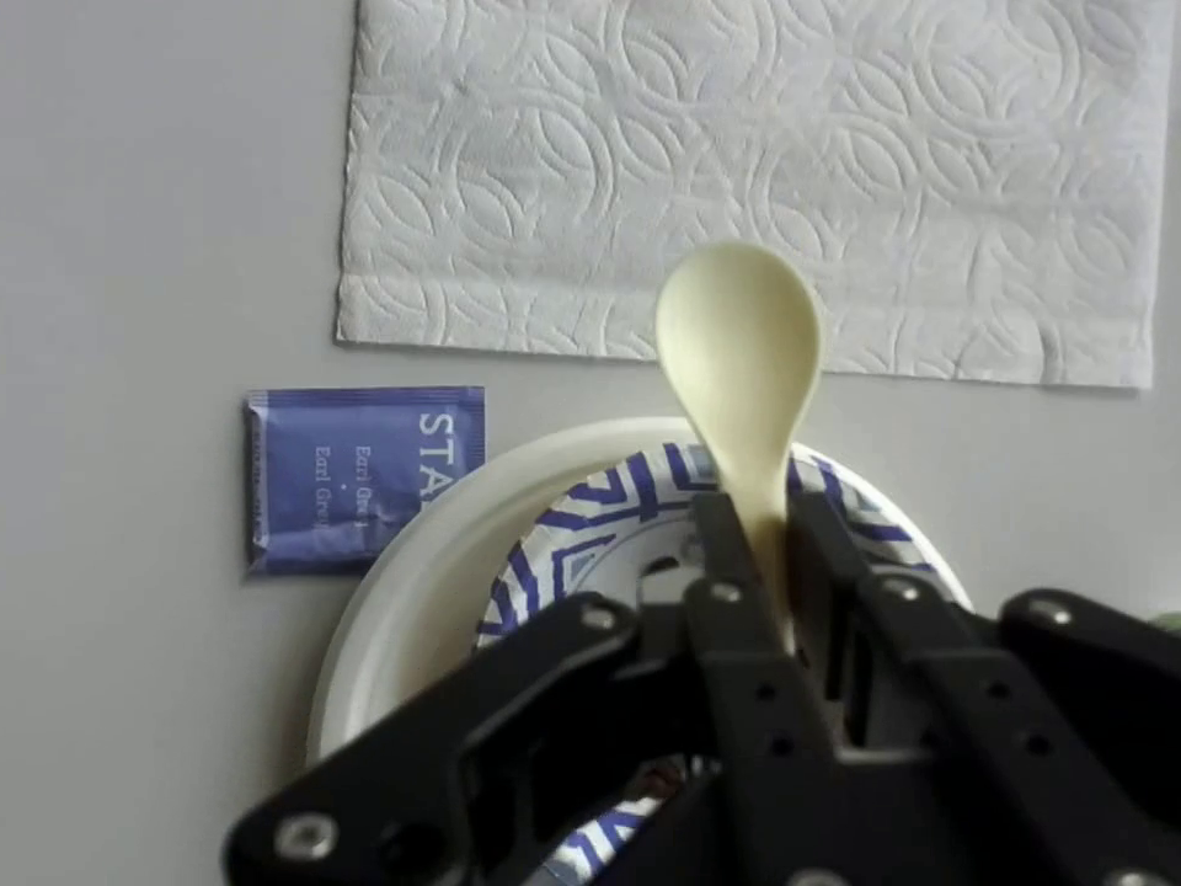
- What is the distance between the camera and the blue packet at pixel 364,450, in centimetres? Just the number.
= 29.5
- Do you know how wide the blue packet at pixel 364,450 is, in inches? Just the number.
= 2.6
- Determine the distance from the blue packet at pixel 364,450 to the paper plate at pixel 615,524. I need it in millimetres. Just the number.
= 86
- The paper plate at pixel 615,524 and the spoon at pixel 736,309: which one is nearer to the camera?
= spoon
